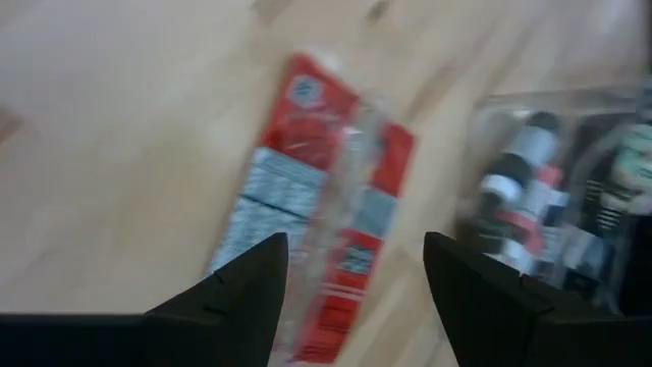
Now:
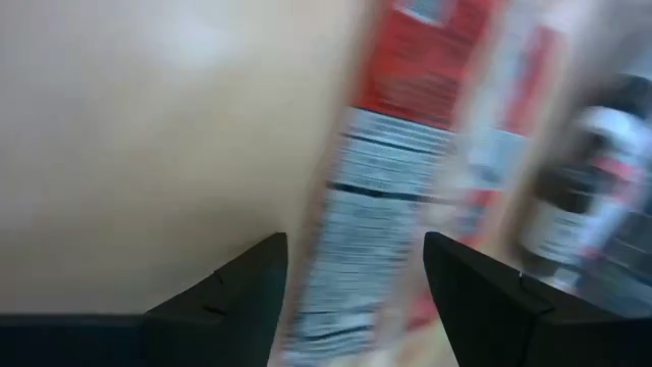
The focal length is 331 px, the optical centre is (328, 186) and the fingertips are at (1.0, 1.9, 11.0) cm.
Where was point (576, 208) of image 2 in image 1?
[491, 249]
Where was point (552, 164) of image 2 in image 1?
[464, 216]
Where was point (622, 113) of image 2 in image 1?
[509, 179]
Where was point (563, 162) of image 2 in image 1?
[473, 214]
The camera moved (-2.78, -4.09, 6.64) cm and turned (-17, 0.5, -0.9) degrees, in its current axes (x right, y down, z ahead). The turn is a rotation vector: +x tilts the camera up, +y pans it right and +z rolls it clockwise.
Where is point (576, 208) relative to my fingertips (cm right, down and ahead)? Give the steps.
In image 1: (491, 249)
Lens distortion: small
With the camera's turn undone = (491, 249) rotated by (17, -0.5, 0.9) degrees = (485, 152)
Shift in x = 485 - 576 = -91 px
Pixels from centre = 485 - 328 = 157 px
Depth = (focal length * move right - pixels from centre * move ahead) / shift = (331 * (-2.78) - 157 * 6.64) / (-91) = (-920.18 - 1042.48) / (-91) = -1962.66 / (-91) = 21.6 cm
Right of the camera: about 16.4 cm
Down from the camera: about 1.4 cm
Offset = (right, down, depth) - fingertips = (16.4, 1.4, 21.6) - (1.0, 1.9, 11.0) = (15.4, -0.5, 10.6) cm
Would the fingertips close on that exact spot? no
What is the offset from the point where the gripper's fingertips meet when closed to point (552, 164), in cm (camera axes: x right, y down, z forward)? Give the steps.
In image 1: (464, 216)
Lens distortion: small
With the camera's turn undone = (464, 216) rotated by (17, -0.5, 0.9) degrees = (463, 119)
Shift in x = 463 - 552 = -89 px
Pixels from centre = 463 - 328 = 135 px
Depth = (focal length * move right - pixels from centre * move ahead) / shift = (331 * (-2.78) - 135 * 6.64) / (-89) = (-920.18 - 896.4) / (-89) = -1816.58 / (-89) = 20.4 cm
Right of the camera = (x - centre x) * depth / focal length = (552 - 328) * 20.4 / 331 = 13.8 cm
Down from the camera = (y - centre y) * depth / focal length = (164 - 186) * 20.4 / 331 = -1.4 cm
Offset = (right, down, depth) - fingertips = (13.8, -1.4, 20.4) - (1.0, 1.9, 11.0) = (12.8, -3.3, 9.4) cm
Would the fingertips close on that exact spot? no
